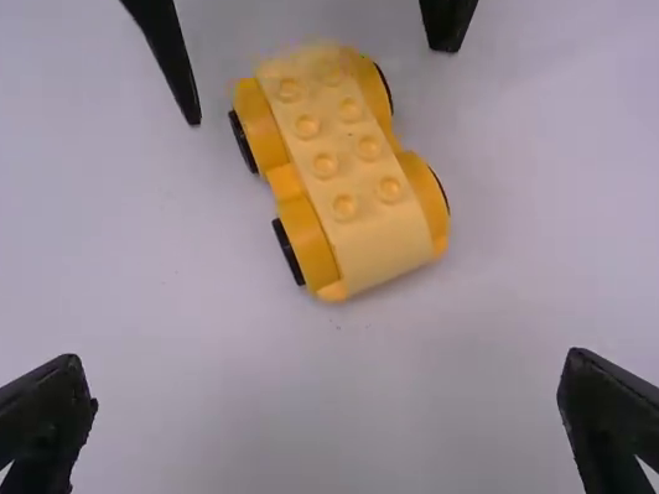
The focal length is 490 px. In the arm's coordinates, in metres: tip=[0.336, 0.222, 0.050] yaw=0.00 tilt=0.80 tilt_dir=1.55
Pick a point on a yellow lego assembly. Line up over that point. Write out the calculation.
Yellow lego assembly: pixel (362, 221)
Going straight down, the gripper lands at: (322, 380)
Offset right in the image ≈ 0.013 m
Offset up in the image ≈ 0.048 m
Image right, in the arm's axes = (cos(yaw), sin(yaw)) = (cos(0.00), sin(0.00)) = (1.000, 0.000)
Image up, in the arm's axes = (-sin(yaw), cos(yaw)) = (0.000, 1.000)
Move = offset right · image right + offset up · image up = 0.013 · (1.000, 0.000) + 0.048 · (0.000, 1.000) = (0.013, 0.048) m
New position = tip + move = (0.336, 0.222) + (0.013, 0.048) = (0.349, 0.270) m
Length of the move = √(0.013² + 0.048²) = 0.050 m
Lined up before moving (within 0.02 m)? 0.050 ≥ 0.02, so no
